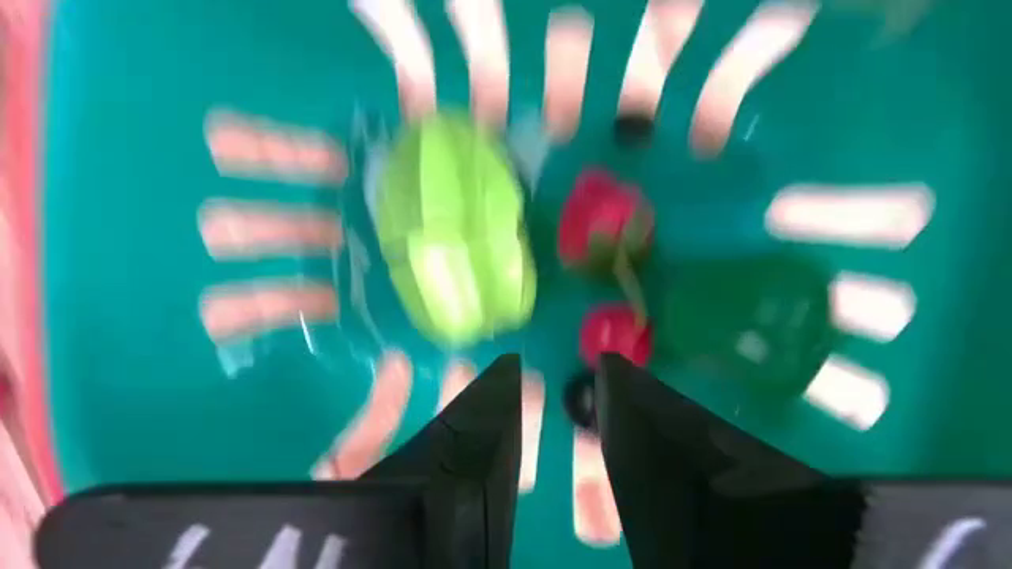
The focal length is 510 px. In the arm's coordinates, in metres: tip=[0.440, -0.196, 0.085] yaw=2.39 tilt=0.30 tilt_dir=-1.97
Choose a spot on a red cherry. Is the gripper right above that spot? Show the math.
Red cherry: at (612, 331)
Where the gripper would land: (569, 317)
Error right in the image ~ 0.015 m
Error up in the image ~ -0.002 m
Image right, in the arm's axes = (cos(yaw), sin(yaw)) = (cos(2.39), sin(2.39)) = (-0.731, 0.683)
Image up, in the arm's axes = (-sin(yaw), cos(yaw)) = (-0.683, -0.731)
Move = error right * image right + error up * image up = 0.015 * (-0.731, 0.683) + (-0.002) * (-0.683, -0.731) = (-0.010, 0.012) m
Goal = tip + move = (0.440, -0.196) + (-0.010, 0.012) = (0.430, -0.184) m
Length of the move = sqrt((-0.010)**2 + 0.012**2) = 0.016 m
Lined up (within 0.02 m)? 0.016 < 0.02, so yes
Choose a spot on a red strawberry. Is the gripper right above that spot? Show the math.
Red strawberry: at (606, 223)
Where the gripper would land: (569, 317)
Error right in the image ~ 0.012 m
Error up in the image ~ 0.033 m
Image right, in the arm's axes = (cos(yaw), sin(yaw)) = (cos(2.39), sin(2.39)) = (-0.731, 0.683)
Image up, in the arm's axes = (-sin(yaw), cos(yaw)) = (-0.683, -0.731)
Move = error right * image right + error up * image up = 0.012 * (-0.731, 0.683) + 0.033 * (-0.683, -0.731) = (-0.031, -0.016) m
Goal = tip + move = (0.440, -0.196) + (-0.031, -0.016) = (0.409, -0.212) m
Length of the move = sqrt((-0.031)**2 + (-0.016)**2) = 0.035 m
Lined up (within 0.02 m)? 0.035 >= 0.02, so no
